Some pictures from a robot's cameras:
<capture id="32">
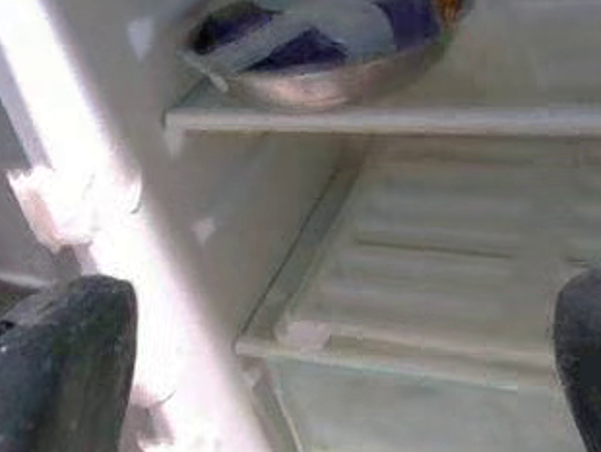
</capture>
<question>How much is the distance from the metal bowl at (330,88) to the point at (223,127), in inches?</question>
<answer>Approximately 2.6 in.</answer>
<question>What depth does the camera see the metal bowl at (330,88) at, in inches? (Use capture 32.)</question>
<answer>Approximately 16.2 in.</answer>
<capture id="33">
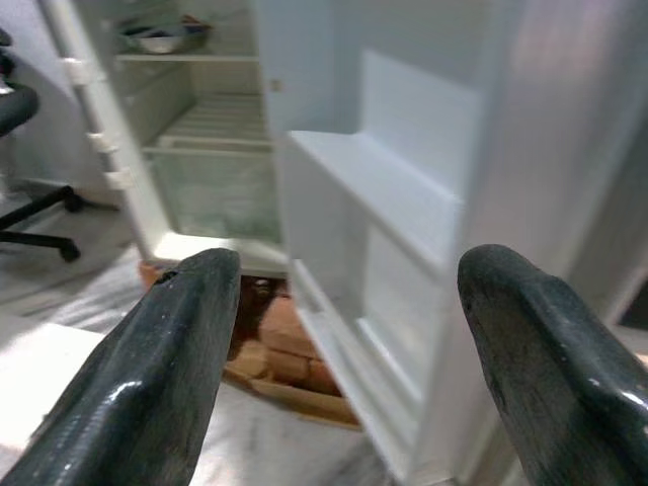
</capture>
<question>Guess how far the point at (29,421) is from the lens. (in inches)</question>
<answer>Approximately 34.0 in.</answer>
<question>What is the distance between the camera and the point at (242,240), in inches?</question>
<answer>Approximately 36.8 in.</answer>
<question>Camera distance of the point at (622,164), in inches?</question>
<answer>Approximately 8.3 in.</answer>
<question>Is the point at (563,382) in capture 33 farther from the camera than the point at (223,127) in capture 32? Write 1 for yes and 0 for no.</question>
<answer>0</answer>
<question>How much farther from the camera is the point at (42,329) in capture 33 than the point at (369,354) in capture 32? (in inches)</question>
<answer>21.6 in.</answer>
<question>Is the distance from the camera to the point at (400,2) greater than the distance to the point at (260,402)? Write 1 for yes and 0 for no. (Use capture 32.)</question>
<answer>0</answer>
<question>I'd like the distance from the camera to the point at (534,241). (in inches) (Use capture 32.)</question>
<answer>Approximately 21.8 in.</answer>
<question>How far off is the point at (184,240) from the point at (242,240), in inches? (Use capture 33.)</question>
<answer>Approximately 5.3 in.</answer>
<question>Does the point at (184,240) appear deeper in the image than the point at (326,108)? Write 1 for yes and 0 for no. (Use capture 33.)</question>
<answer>1</answer>
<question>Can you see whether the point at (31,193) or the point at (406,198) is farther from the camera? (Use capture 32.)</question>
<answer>The point at (406,198).</answer>
